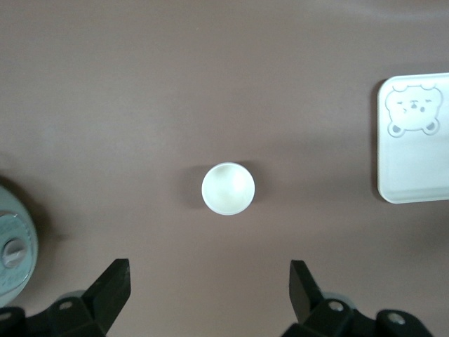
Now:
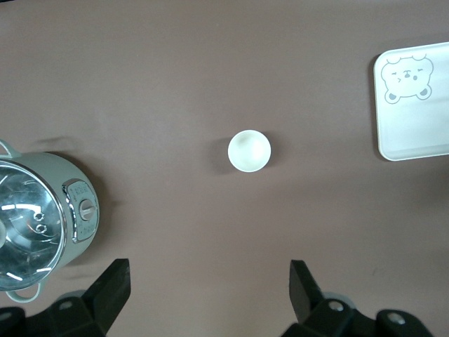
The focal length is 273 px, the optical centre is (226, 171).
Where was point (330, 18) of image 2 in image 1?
[331, 33]
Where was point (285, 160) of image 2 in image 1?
[270, 195]
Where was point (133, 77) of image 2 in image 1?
[90, 84]
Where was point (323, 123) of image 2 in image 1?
[317, 155]
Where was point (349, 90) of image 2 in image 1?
[348, 119]
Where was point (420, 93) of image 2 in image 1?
[427, 127]
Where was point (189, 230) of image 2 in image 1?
[152, 273]
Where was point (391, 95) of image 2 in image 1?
[395, 127]
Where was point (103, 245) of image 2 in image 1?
[42, 288]
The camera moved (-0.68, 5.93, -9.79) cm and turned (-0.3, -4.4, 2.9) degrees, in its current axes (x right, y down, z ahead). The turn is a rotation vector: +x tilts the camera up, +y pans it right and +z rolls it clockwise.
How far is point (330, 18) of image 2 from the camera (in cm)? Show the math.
Match in image 1: (331, 33)
Lens distortion: small
With the camera's turn undone = (331, 33) rotated by (0.3, 4.4, -2.9) degrees = (349, 21)
Shift in x = 349 - 330 = 19 px
Pixels from centre = 349 - 226 = 123 px
Depth = (focal length * move right - pixels from centre * move ahead) / shift = (273 * (-0.68) - 123 * (-9.79)) / 19 = (-185.64 - (-1204.17)) / 19 = 1018.53 / 19 = 53.6 cm
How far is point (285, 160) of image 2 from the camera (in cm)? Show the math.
Match in image 1: (270, 195)
Lens distortion: small
With the camera's turn undone = (270, 195) rotated by (0.3, 4.4, -2.9) degrees = (293, 191)
Shift in y = 191 - 160 = 31 px
Pixels from centre = 191 - 171 = 20 px
Depth = (focal length * move down - pixels from centre * move ahead) / shift = (273 * 5.93 - 20 * (-9.79)) / 31 = (1618.89 - (-195.8)) / 31 = 1814.69 / 31 = 58.5 cm
